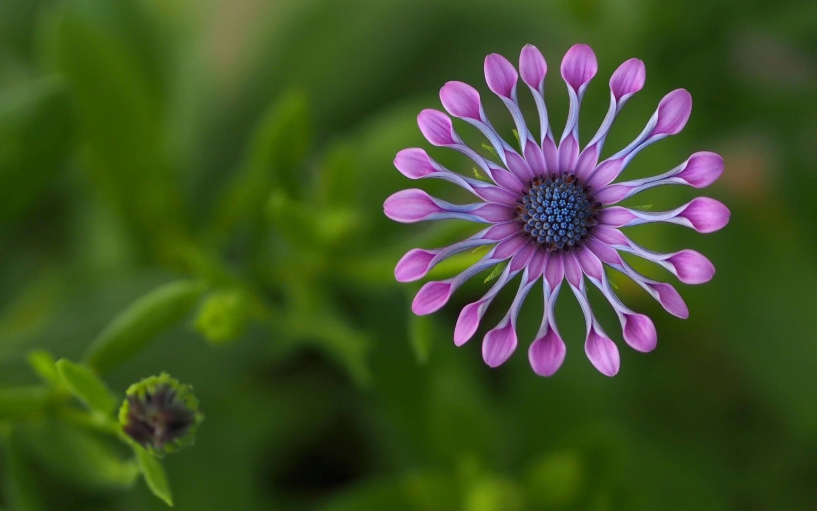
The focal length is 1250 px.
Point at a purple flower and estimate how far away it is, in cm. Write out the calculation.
Location: (555, 208)
Edges: (418, 120), (702, 282)
Span in pixels = sqrt((702 - 418)^2 + (282 - 120)^2) = 327 px
Physical span: about 5.4 cm
Depth = focal length * physical span / span in pixels = 1250 * 5.4 / 327 = 20.6 cm
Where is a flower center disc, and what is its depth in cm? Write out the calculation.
Location: (556, 212)
Edges: (520, 204), (593, 222)
Span in pixels = sqrt((593 - 520)^2 + (222 - 204)^2) = 75 px
Physical span: about 1.3 cm
Depth = focal length * physical span / span in pixels = 1250 * 1.3 / 75 = 21.7 cm
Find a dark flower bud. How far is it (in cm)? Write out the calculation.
Location: (160, 414)
Edges: (124, 400), (196, 426)
Span in pixels = sqrt((196 - 124)^2 + (426 - 400)^2) = 77 px
Physical span: about 1.4 cm
Depth = focal length * physical span / span in pixels = 1250 * 1.4 / 77 = 22.7 cm
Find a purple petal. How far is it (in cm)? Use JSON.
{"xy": [410, 205], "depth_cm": 20.0}
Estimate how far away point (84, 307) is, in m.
0.31
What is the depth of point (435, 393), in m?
0.32
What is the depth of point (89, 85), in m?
0.32
